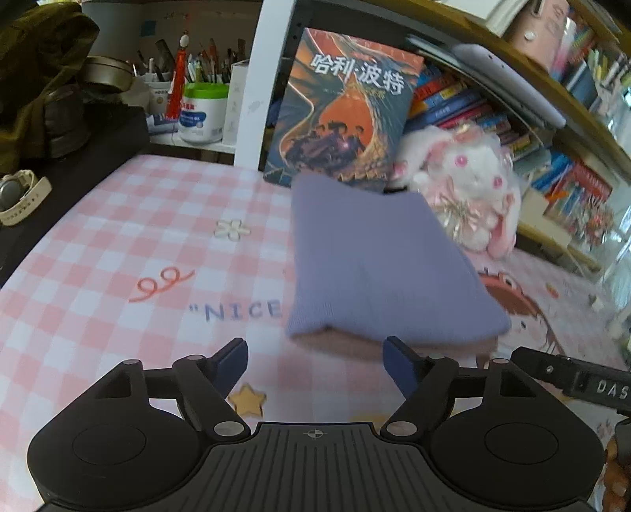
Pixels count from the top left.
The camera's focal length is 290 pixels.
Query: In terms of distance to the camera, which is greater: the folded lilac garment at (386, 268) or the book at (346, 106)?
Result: book
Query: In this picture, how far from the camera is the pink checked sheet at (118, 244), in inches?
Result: 9
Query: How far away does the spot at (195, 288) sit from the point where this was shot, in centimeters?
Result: 23
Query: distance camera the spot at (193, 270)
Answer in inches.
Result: 10
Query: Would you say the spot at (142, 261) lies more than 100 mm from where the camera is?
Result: Yes.
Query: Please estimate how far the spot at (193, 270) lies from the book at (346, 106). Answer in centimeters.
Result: 27
